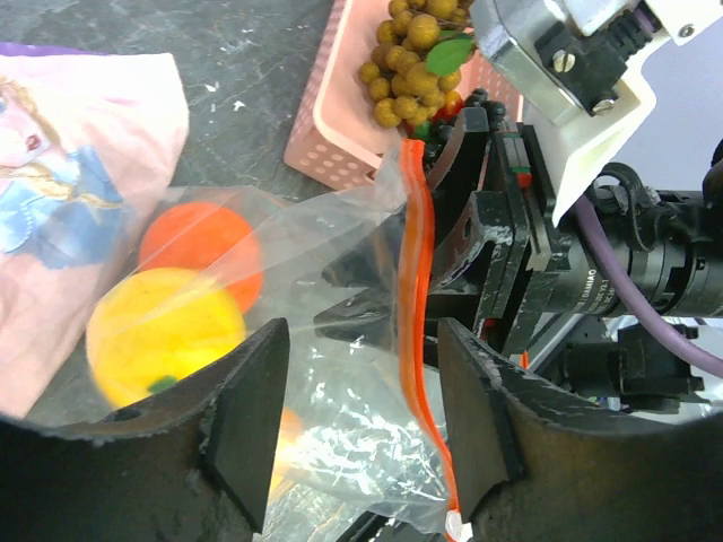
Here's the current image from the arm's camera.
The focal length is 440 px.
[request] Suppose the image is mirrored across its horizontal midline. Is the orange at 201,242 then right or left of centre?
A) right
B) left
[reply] B)
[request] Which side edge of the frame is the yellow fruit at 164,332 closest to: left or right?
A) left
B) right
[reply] A)
